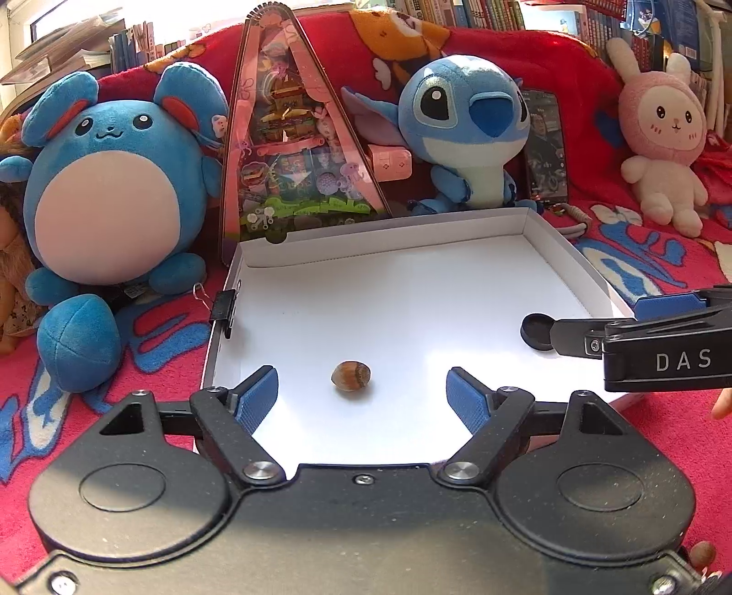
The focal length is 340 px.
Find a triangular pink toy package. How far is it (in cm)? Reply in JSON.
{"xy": [293, 137], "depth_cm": 28.0}
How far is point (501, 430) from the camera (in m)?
0.074
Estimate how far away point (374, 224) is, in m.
0.310
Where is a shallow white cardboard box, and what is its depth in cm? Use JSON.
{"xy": [389, 238], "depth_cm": 31.9}
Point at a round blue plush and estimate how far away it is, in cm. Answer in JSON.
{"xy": [114, 197], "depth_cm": 21.8}
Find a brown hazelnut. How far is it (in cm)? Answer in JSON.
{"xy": [351, 375], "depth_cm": 20.2}
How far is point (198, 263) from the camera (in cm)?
30.4
